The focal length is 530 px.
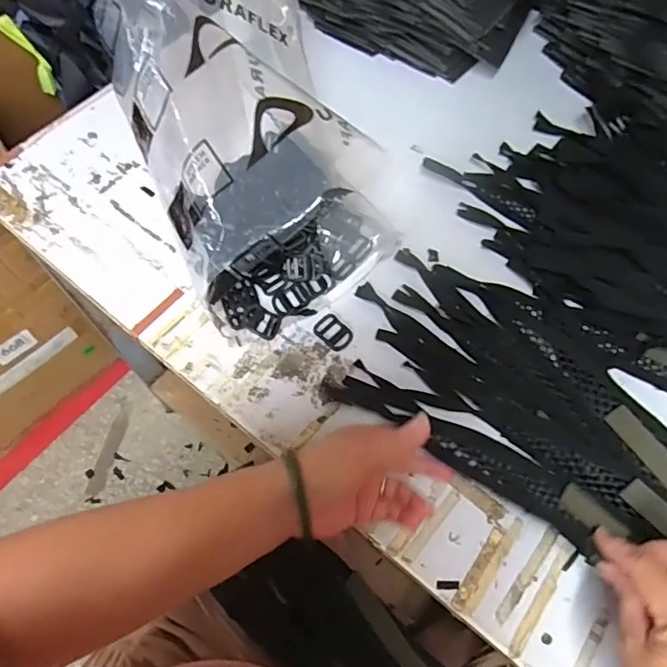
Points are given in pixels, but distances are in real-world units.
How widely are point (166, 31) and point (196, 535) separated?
42.2 cm

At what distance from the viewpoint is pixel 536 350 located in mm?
493

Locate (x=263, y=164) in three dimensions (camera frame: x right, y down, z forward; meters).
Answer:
(-0.075, -0.183, 0.574)

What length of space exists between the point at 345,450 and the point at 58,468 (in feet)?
3.27

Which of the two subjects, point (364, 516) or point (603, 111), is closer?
point (364, 516)

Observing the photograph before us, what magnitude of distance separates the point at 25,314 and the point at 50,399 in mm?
264

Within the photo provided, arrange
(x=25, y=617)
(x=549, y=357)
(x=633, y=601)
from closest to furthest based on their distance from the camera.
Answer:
(x=25, y=617), (x=633, y=601), (x=549, y=357)

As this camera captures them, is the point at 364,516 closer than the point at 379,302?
Yes

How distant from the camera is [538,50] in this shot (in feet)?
2.26

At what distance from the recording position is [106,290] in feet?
1.70

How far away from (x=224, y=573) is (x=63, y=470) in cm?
94.9

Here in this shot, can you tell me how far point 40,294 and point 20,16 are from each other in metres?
0.44

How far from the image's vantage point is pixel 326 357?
1.648 ft

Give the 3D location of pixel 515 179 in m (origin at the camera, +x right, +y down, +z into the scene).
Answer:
(0.199, -0.168, 0.580)

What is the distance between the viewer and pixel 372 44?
0.66 metres

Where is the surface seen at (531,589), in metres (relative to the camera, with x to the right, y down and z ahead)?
(0.159, 0.207, 0.427)

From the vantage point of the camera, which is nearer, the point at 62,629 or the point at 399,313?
the point at 62,629

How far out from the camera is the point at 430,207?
57.4 cm

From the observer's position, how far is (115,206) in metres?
0.56

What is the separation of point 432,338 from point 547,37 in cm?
46.8

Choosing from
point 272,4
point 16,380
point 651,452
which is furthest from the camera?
point 16,380

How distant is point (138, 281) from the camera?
0.52 meters

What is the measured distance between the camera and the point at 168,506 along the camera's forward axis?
345 millimetres
